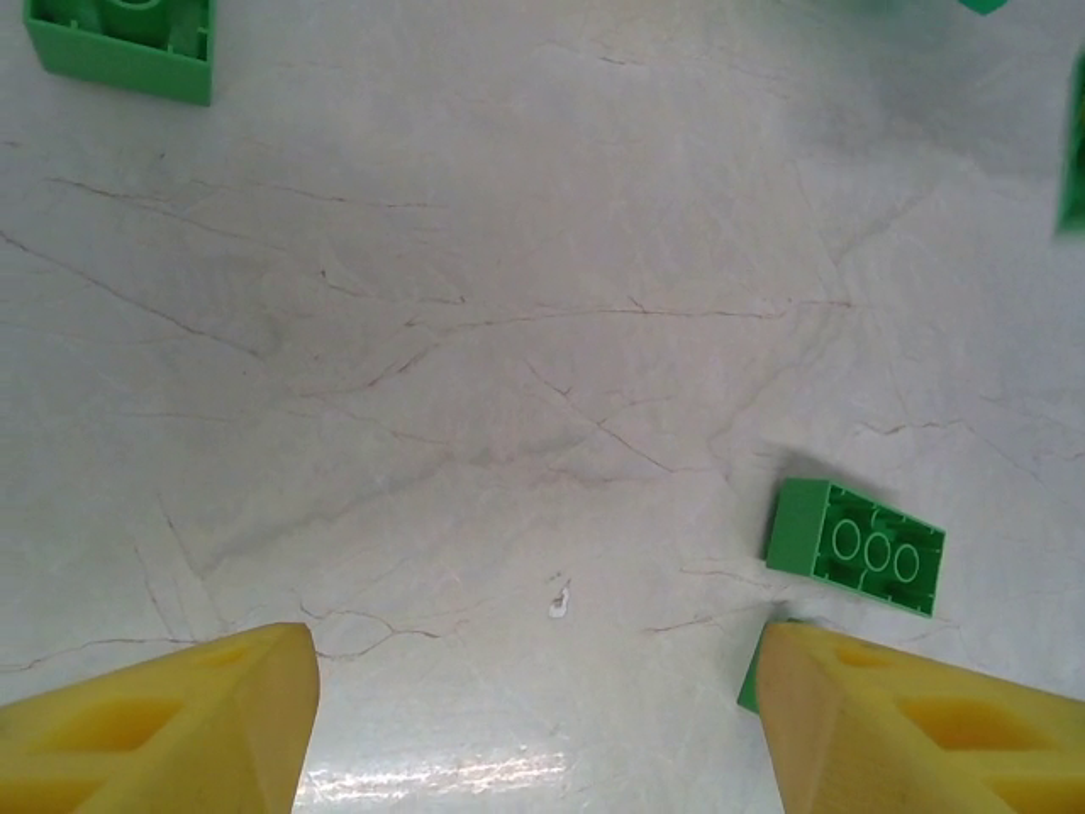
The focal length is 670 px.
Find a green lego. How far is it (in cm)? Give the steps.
Position in the image: (856, 546)
Endpoints: (844, 586), (871, 498)
Span in the image = √((871 − 844)² + (586 − 498)²) = 92 px
True span ≈ 3.1 cm
Depth = focal length × true span / span in the image = 670 × 3.1 / 92 = 22.6 cm
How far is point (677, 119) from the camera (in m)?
0.221
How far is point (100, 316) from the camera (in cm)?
14.4
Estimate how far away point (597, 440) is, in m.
0.200
